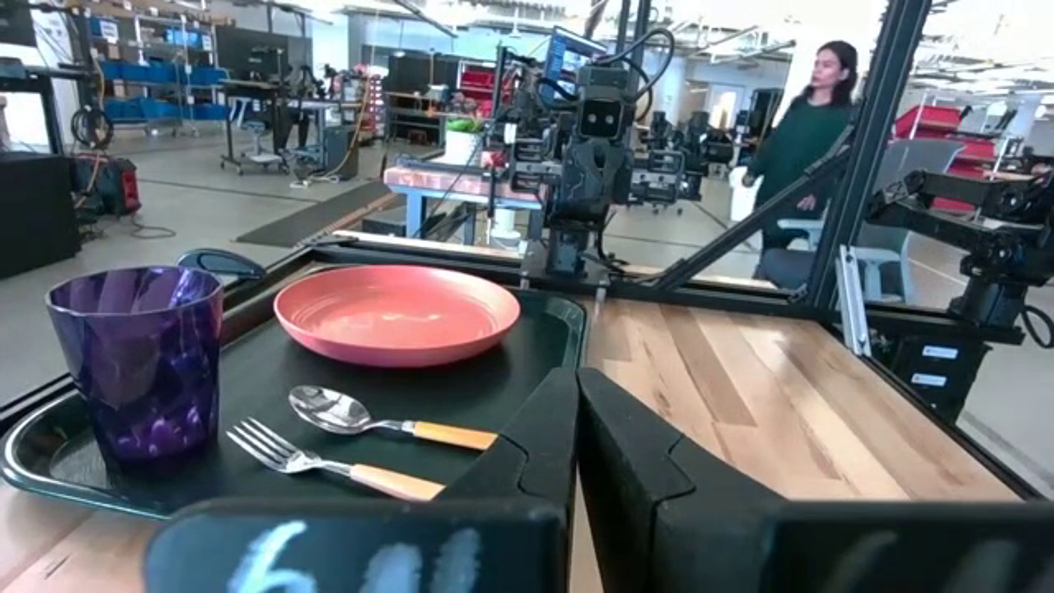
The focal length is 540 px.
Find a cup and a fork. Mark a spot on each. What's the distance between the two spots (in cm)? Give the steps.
Cup: at (137, 315), depth ≈ 30.8 cm
Fork: at (257, 438), depth ≈ 38.4 cm
Gap in the image plane ≈ 9.7 cm
Depth gap = 38.4 − 30.8 = 7.6 cm
Total distance = √(gap in the image plane² + depth gap²) = √(9.7² + 7.6²) = 12.3 cm
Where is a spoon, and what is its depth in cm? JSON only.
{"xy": [323, 406], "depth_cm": 42.4}
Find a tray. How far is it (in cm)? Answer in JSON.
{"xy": [470, 394], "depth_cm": 47.7}
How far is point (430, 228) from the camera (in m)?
1.965
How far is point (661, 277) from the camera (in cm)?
78.1
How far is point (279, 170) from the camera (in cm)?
514.3
